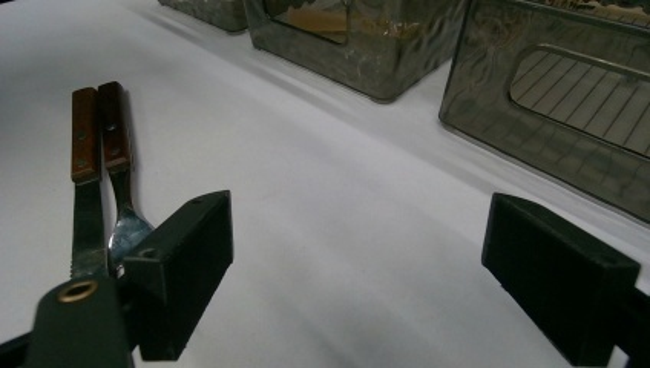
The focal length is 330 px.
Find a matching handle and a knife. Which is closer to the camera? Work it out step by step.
Matching handle: at (86, 167), depth ≈ 18.5 cm
Knife: at (89, 249), depth ≈ 15.5 cm
Comparison: 15.5 < 18.5
Closer: knife
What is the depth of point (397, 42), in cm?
19.7
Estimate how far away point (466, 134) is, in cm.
19.6
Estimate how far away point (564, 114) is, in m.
0.20
